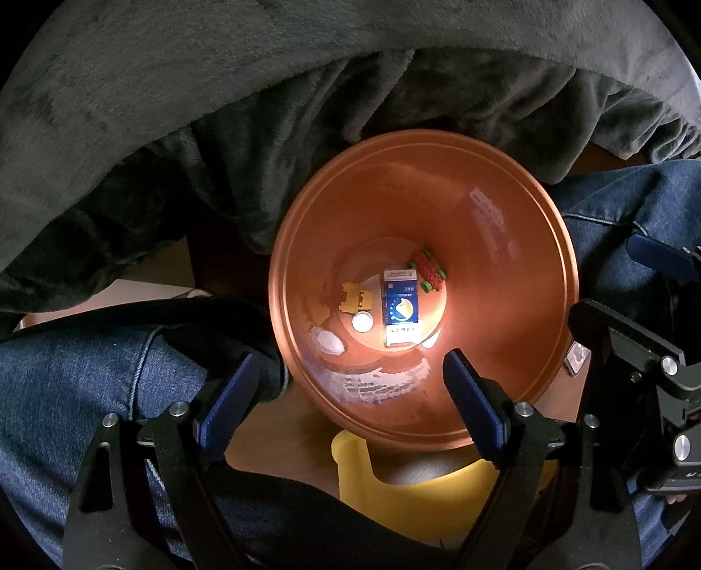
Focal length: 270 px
* **sensor-to-spot at pixel (518,248) distance:** 20.9 centimetres
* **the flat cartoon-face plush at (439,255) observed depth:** flat cartoon-face plush not visible
* **depth at the round orange plastic bin at (517,246):** 20.8 centimetres
* **camera range to the spot at pixel (375,72):** 9.5 centimetres
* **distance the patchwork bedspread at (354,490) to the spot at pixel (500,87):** not in view
